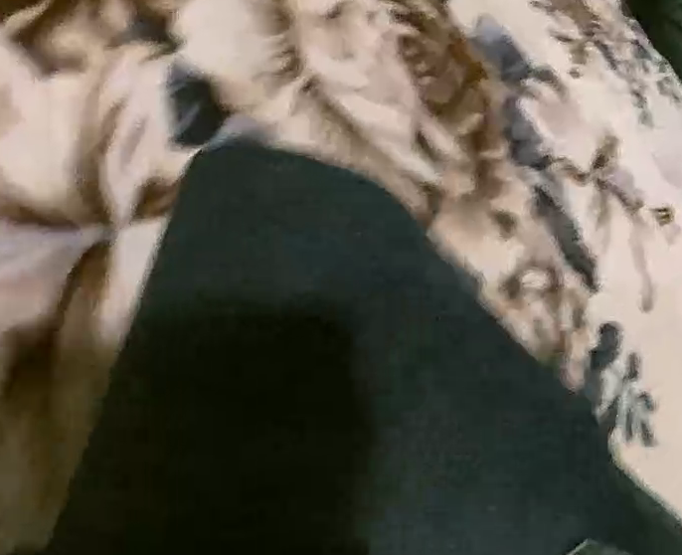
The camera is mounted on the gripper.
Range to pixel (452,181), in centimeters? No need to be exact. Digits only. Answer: 29
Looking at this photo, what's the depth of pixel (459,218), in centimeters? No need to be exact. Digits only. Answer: 28
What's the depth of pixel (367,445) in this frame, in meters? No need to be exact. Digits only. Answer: 0.17
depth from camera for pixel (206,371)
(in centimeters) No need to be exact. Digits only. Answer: 16
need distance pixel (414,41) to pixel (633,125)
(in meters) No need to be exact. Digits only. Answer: 0.21
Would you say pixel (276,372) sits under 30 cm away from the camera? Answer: yep
